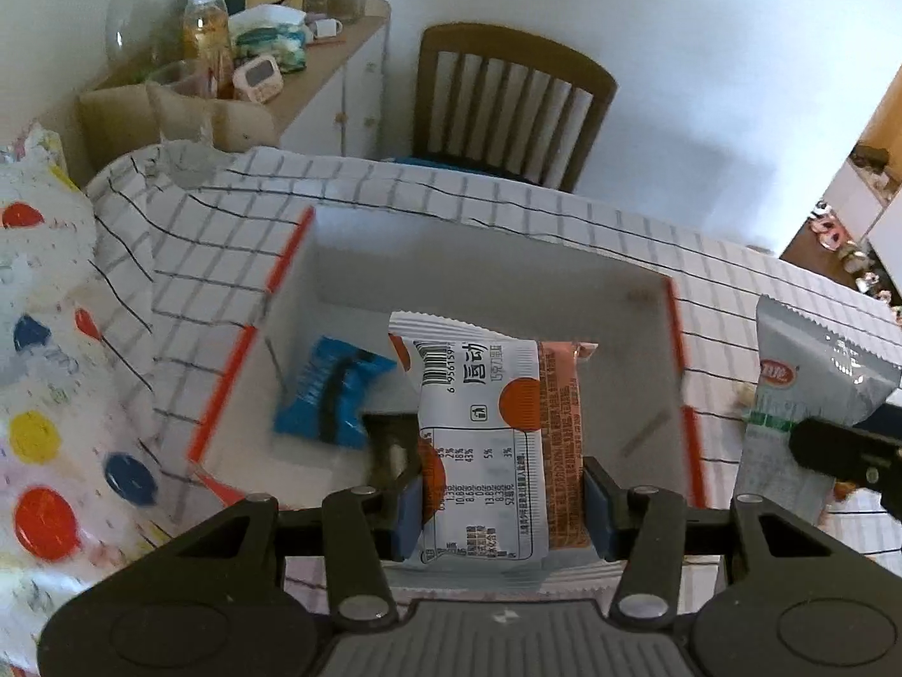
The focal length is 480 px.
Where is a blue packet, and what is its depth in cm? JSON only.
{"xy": [337, 375], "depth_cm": 31.1}
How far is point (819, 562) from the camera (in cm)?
6.1
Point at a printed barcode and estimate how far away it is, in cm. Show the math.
Location: (436, 358)
Opposite edges: (434, 344), (435, 383)
Span in the image = sqrt((435 - 434)**2 + (383 - 344)**2) = 39 px
True span ~ 1.2 cm
Depth = focal length * true span / span in the image = 480 * 1.2 / 39 = 14.8 cm
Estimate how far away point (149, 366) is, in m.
0.307
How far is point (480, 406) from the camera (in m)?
0.136
